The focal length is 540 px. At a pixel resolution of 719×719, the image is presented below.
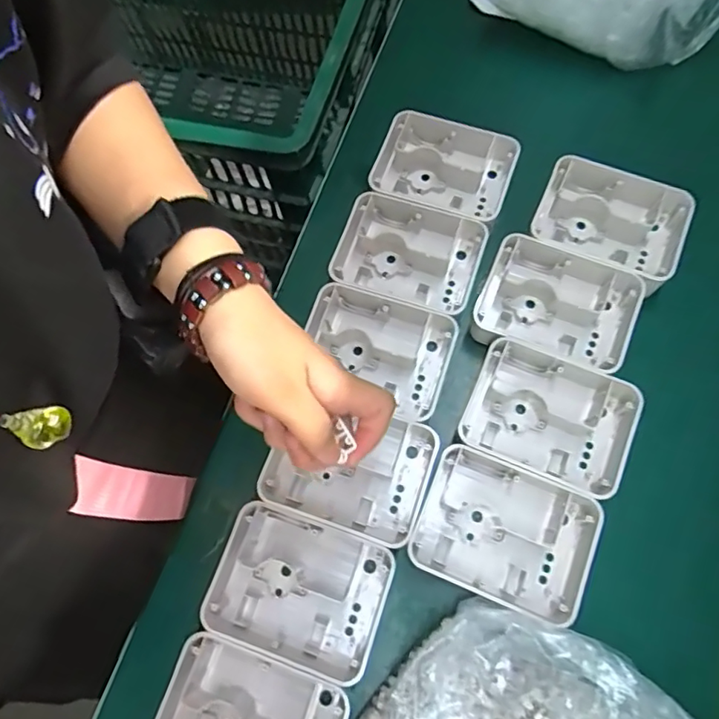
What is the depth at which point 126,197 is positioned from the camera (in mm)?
282

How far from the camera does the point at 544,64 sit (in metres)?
0.644

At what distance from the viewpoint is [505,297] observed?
0.497 meters

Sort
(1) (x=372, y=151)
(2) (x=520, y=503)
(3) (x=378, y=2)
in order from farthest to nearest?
1. (1) (x=372, y=151)
2. (3) (x=378, y=2)
3. (2) (x=520, y=503)

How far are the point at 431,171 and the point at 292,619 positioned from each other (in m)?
0.426

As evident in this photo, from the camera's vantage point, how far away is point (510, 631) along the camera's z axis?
36.5cm

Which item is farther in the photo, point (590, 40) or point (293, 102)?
point (293, 102)

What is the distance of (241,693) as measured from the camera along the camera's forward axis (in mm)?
418

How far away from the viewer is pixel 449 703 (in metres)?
0.363

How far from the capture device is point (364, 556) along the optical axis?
44.2 cm

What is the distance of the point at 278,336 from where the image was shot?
0.262m

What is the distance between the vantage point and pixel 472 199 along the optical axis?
53.4cm

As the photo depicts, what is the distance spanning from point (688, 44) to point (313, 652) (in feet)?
2.146

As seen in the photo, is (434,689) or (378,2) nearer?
(434,689)

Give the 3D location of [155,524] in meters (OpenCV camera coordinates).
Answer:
(-0.143, 0.116, 0.385)

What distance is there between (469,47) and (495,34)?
0.049m

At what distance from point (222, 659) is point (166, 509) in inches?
5.27

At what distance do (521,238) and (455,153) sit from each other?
5.30 inches

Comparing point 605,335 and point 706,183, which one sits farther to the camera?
point 706,183

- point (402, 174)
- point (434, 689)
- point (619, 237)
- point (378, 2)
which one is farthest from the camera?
point (378, 2)

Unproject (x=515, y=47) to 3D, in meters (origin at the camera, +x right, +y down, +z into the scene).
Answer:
(0.191, -0.381, 0.650)

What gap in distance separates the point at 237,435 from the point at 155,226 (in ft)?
0.815

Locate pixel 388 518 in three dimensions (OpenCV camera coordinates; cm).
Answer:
(2.4, 13.2, 45.0)
